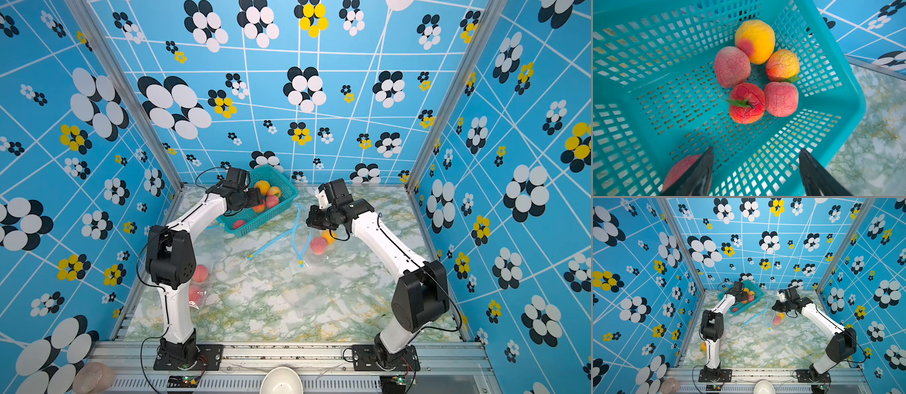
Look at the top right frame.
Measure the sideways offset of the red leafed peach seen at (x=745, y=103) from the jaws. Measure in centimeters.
1.3 centimeters to the left.
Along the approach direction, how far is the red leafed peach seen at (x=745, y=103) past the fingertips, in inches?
3.3 inches.
